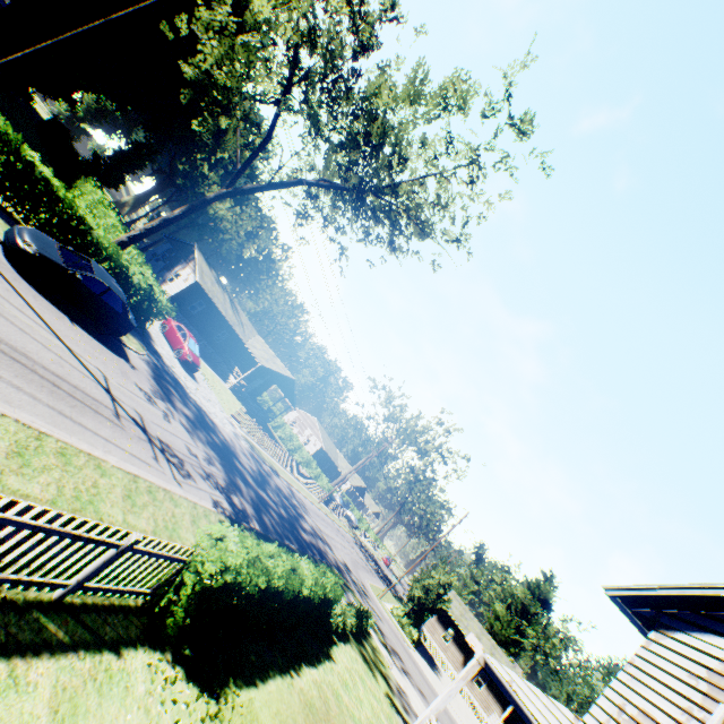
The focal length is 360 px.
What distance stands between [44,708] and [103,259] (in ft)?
58.3

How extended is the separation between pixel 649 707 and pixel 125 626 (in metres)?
9.78

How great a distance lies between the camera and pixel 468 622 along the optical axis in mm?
44781

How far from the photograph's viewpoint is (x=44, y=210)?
1478 centimetres

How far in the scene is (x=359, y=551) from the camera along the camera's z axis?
157ft

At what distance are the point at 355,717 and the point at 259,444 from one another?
2319 centimetres

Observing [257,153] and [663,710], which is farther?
[257,153]

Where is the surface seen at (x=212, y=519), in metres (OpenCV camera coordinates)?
(-4.87, 5.13, 11.77)

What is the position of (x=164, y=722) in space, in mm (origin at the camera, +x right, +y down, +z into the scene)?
(-2961, 5404, 5430)

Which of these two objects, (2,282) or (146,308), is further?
(146,308)

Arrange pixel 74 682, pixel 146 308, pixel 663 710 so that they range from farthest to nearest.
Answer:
pixel 146 308, pixel 663 710, pixel 74 682

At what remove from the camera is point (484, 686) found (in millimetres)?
39906

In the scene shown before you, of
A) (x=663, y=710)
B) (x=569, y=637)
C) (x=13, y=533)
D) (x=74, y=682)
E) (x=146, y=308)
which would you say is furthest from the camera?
(x=569, y=637)

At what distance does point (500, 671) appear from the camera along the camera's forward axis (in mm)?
10758

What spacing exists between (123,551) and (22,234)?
12029 millimetres

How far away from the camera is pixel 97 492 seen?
24.6ft

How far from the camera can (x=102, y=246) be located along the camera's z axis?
54.5ft

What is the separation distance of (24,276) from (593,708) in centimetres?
1940

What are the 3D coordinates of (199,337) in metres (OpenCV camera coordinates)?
(-18.29, -2.74, 40.78)

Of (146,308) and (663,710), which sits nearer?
(663,710)

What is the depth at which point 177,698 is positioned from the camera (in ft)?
19.4

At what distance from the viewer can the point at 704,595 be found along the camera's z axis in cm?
750

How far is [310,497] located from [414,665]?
691 inches
